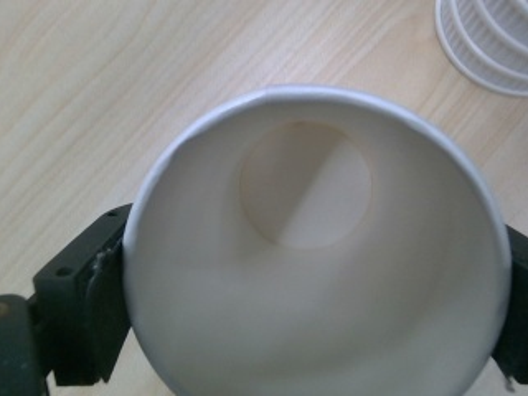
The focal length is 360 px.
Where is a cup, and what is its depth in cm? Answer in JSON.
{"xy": [317, 256], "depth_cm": 14.3}
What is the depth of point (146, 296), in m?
0.08
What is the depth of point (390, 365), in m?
0.09
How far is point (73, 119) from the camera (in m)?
0.18
